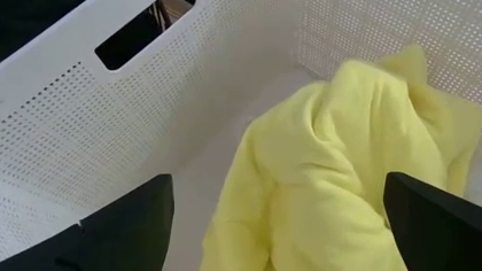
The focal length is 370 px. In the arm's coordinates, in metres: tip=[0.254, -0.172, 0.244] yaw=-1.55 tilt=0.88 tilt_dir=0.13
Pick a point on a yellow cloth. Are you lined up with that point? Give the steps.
Yellow cloth: pixel (336, 186)
Spot straight below the gripper: (295, 257)
Error right in the picture ≈ 0.026 m
Error up in the picture ≈ 0.034 m
Picture right, in the arm's axes = (cos(yaw), sin(yaw)) = (cos(-1.55), sin(-1.55)) = (0.021, -1.000)
Picture up, in the arm's axes = (-sin(yaw), cos(yaw)) = (1.000, 0.021)
Move = error right × picture right + error up × picture up = 0.026 × (0.021, -1.000) + 0.034 × (1.000, 0.021) = (0.035, -0.025) m
Target = tip + move = (0.254, -0.172) + (0.035, -0.025) = (0.289, -0.197) m
Distance to move = √(0.035² + (-0.025)²) = 0.043 m
Lined up (within 0.02 m)? 0.043 ≥ 0.02, so no
